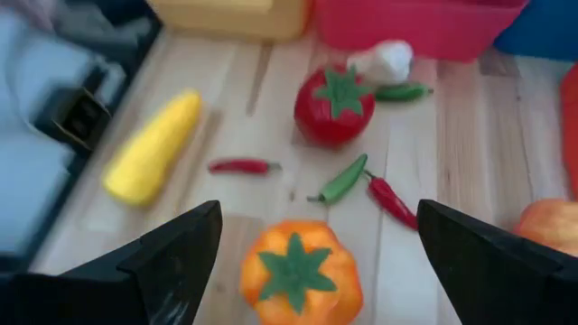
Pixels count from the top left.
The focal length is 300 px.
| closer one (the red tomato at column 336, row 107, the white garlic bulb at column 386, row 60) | red tomato |
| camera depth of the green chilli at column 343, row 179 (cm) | 24.9 |
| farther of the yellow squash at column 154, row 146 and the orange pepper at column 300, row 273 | yellow squash |
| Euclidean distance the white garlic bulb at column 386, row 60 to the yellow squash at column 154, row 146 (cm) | 22.0 |
